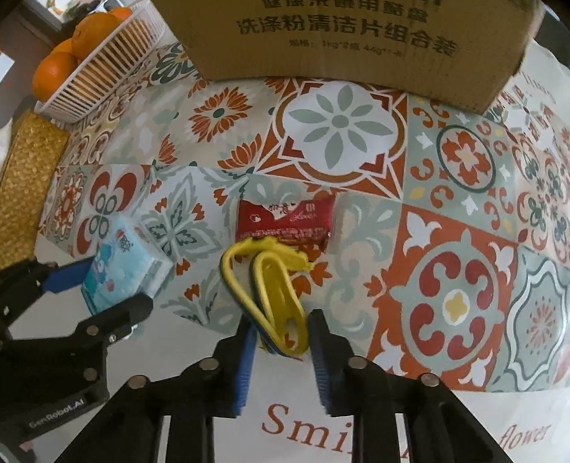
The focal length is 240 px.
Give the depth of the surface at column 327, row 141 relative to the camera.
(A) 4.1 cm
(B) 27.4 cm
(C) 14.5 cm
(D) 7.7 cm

(C)

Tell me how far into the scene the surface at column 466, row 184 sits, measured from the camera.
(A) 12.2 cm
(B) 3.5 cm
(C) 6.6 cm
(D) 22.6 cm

(A)

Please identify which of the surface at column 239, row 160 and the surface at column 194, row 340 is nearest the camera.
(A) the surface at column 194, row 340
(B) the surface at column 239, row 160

(A)

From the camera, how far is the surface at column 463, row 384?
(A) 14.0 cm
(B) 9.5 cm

(B)

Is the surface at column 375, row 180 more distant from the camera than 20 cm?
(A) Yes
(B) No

(B)

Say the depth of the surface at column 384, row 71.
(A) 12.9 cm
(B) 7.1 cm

(A)

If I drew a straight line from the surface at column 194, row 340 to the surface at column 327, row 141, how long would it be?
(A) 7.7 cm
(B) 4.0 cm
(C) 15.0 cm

(C)

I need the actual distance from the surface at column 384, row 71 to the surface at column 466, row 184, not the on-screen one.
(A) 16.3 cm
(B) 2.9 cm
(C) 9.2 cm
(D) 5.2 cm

(C)

